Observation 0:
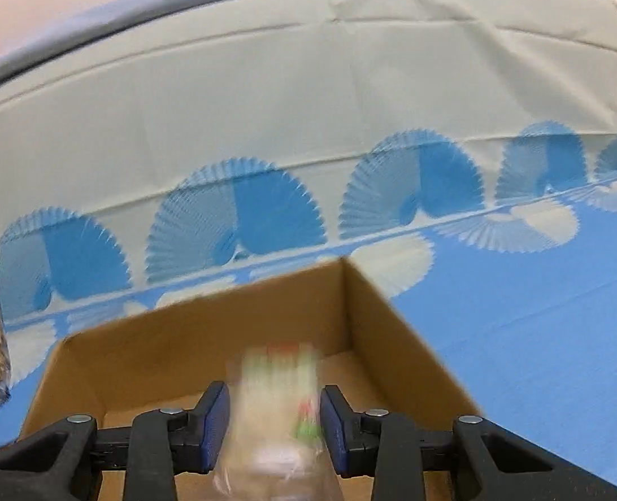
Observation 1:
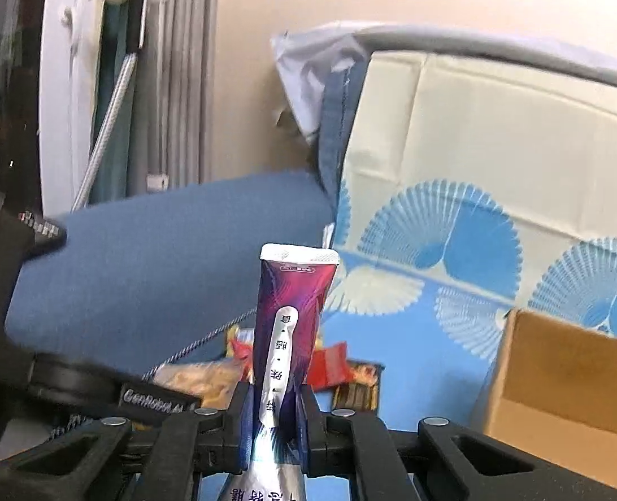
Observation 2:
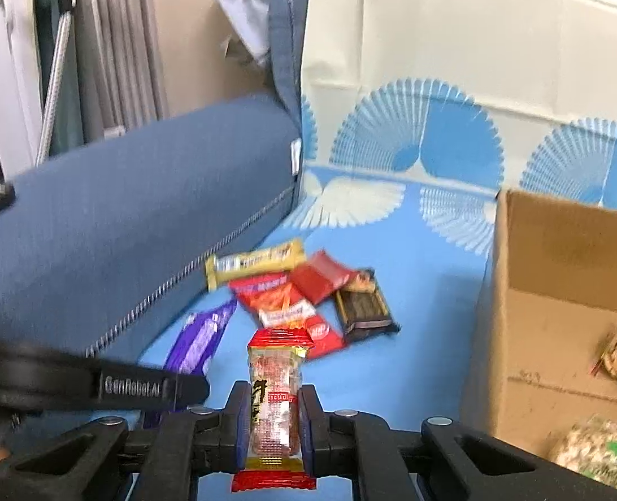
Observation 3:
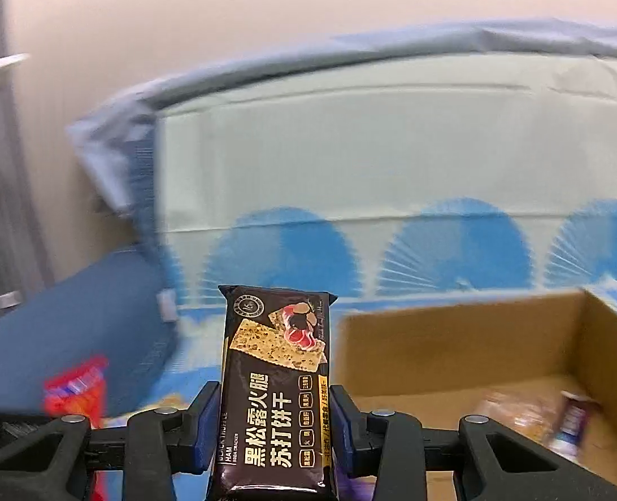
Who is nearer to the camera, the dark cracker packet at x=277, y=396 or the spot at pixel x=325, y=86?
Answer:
The closer one is the dark cracker packet at x=277, y=396.
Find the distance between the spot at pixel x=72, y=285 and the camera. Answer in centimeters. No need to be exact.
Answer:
Roughly 57 cm.
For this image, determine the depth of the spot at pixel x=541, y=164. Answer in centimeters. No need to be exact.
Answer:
That's 65 cm.
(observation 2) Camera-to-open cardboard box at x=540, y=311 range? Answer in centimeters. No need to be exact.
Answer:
Estimated at 37 cm.
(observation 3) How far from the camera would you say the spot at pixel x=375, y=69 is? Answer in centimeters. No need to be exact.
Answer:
The spot at pixel x=375, y=69 sits about 68 cm away.
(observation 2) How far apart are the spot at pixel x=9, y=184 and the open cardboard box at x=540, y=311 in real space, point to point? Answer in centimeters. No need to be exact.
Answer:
Approximately 50 cm.
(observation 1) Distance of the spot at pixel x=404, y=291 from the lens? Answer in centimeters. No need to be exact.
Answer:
I'd estimate 69 cm.
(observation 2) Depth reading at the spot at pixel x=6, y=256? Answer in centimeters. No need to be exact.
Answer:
25 cm or so.
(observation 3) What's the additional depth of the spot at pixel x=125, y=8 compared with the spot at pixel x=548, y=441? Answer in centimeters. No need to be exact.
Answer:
Just about 54 cm.
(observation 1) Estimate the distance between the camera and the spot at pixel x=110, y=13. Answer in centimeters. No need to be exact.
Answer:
The depth is 79 cm.
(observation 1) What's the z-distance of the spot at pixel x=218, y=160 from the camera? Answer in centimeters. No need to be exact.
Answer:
Maybe 112 cm.
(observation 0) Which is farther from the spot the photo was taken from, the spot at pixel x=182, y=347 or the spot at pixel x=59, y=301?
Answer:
The more distant is the spot at pixel x=59, y=301.
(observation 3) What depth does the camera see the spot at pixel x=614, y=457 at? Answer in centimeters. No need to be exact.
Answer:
27 cm.
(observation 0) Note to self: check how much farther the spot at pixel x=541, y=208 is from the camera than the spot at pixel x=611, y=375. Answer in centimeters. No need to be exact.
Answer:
I'd say 36 cm.
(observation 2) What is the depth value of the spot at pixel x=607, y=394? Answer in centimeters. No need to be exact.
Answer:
26 cm or so.
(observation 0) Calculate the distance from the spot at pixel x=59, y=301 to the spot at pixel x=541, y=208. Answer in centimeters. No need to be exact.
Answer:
roughly 84 cm
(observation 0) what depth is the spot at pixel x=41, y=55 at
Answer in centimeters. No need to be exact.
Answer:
53 cm or so.
